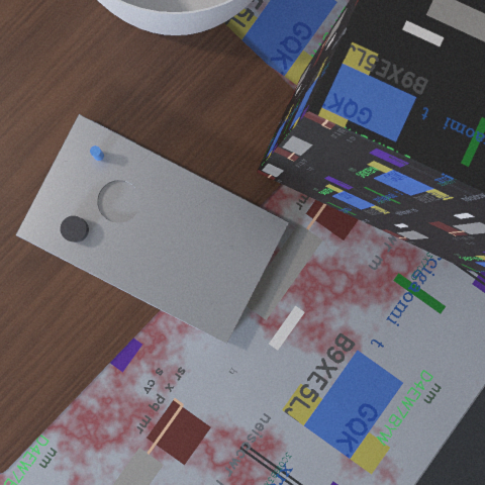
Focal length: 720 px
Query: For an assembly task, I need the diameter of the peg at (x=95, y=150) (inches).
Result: 0.3
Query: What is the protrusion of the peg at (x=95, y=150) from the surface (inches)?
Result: 0.9
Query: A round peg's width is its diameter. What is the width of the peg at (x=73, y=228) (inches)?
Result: 0.8
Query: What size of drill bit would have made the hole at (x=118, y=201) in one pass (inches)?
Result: 1.3
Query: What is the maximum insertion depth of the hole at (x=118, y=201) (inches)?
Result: 0.2
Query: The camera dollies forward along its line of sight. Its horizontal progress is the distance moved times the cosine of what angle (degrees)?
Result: 85
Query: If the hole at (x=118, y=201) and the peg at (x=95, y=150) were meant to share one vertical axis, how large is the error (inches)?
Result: 1.5
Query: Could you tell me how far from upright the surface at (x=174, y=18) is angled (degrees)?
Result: 1
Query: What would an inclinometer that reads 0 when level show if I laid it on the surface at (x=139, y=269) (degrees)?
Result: 0
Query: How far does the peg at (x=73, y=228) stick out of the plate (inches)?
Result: 0.6
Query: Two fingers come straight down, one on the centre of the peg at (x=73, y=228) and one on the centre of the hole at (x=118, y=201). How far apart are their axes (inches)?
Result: 1.5
